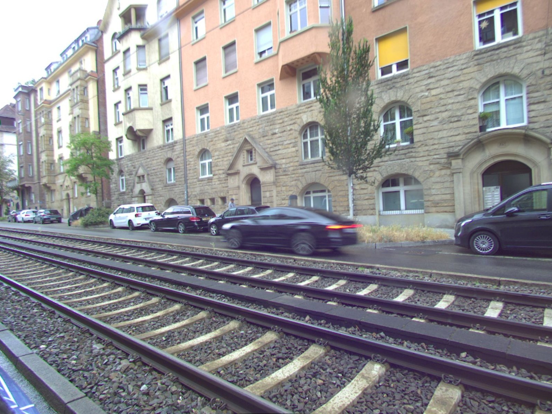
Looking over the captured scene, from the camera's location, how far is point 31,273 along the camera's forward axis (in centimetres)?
893

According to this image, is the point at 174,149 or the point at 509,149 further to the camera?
the point at 174,149

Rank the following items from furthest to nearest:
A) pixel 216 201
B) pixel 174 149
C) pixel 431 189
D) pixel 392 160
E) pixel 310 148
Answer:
1. pixel 174 149
2. pixel 216 201
3. pixel 310 148
4. pixel 392 160
5. pixel 431 189

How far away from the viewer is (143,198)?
3094 cm

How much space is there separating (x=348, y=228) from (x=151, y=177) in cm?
2418

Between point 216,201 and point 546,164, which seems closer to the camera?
point 546,164

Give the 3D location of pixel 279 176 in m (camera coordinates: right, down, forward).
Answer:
(0.20, -1.76, 20.17)

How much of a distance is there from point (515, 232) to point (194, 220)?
1385cm

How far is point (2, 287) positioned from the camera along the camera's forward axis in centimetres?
702

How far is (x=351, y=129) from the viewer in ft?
43.8

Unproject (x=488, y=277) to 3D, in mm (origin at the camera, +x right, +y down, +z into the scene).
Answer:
(5666, 1826, 9282)

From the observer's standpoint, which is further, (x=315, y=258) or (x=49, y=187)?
(x=49, y=187)

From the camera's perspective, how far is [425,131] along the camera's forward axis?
14.9m

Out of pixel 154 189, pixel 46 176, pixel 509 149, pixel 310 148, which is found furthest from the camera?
pixel 46 176

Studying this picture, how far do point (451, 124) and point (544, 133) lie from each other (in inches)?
123

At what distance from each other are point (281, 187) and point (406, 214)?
7.31 m

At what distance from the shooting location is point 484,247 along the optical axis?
945 centimetres

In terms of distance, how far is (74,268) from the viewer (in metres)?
8.80

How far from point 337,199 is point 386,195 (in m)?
2.44

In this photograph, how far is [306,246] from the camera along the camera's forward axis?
9.65 meters

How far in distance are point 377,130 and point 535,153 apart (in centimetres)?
557

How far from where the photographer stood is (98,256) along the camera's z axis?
35.9 feet

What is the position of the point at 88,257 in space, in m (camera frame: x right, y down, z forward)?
(-6.04, 1.58, 11.03)
